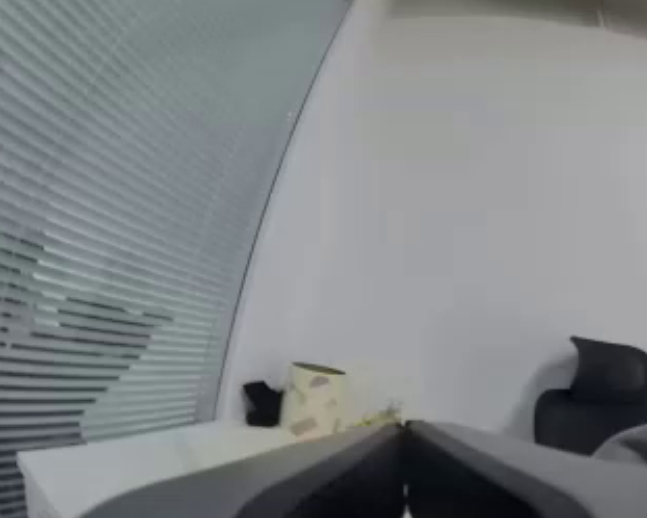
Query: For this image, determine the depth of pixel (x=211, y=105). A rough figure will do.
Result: 69 centimetres
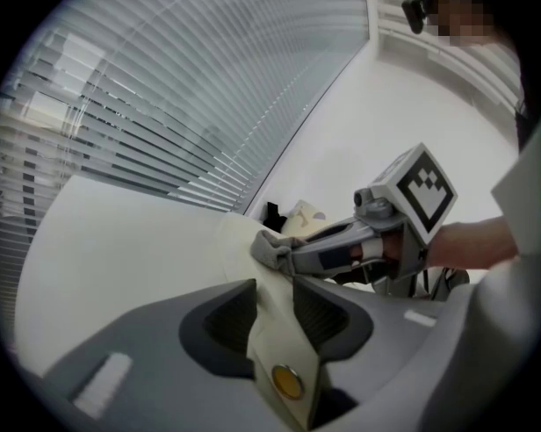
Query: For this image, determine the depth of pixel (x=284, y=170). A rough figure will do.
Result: 56 centimetres
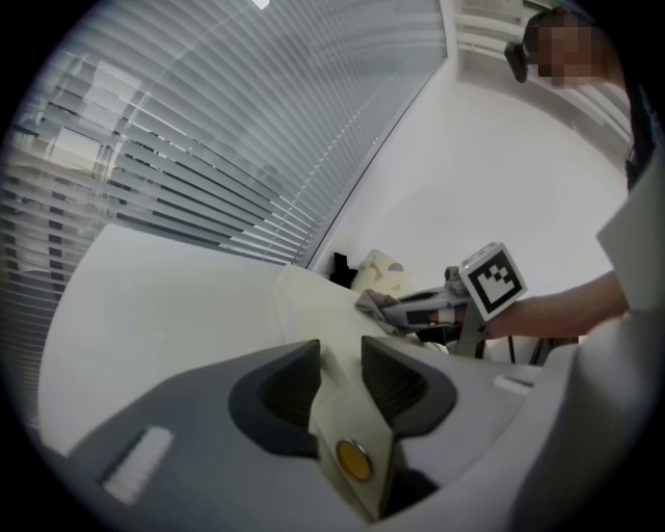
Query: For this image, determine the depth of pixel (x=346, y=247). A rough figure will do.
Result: 64 centimetres
